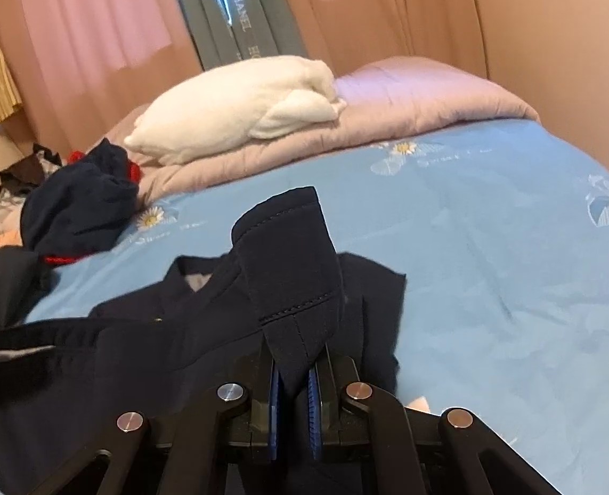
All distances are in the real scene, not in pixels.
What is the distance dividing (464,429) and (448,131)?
740mm

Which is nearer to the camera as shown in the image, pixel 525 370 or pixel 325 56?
pixel 525 370

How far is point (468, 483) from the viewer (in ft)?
0.155

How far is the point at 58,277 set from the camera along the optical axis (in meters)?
0.622

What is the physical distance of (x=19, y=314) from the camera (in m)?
0.503

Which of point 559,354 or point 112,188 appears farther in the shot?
point 112,188

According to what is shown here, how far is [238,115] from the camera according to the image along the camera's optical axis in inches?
26.70

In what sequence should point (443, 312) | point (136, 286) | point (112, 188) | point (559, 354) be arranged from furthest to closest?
point (112, 188), point (136, 286), point (443, 312), point (559, 354)

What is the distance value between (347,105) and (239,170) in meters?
0.325

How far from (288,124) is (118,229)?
459mm

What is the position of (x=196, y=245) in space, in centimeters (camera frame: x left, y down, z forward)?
(19.3, -0.3, 56.9)

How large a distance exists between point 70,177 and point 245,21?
969 millimetres

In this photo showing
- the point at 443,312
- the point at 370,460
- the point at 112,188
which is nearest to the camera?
the point at 370,460

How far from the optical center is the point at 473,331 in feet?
0.944

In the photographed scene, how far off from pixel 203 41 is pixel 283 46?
1.101ft

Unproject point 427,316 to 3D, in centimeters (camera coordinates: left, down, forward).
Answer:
(-12.8, 7.2, 32.3)

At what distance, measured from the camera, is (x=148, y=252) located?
23.50 inches

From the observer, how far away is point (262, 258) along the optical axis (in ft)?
0.315

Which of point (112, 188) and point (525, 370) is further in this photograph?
point (112, 188)

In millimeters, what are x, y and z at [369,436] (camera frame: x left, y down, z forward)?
(-15, 43, 66)

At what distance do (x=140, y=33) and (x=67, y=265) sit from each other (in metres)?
1.093

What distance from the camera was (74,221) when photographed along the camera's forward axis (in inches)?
24.93

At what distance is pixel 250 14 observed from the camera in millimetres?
1090
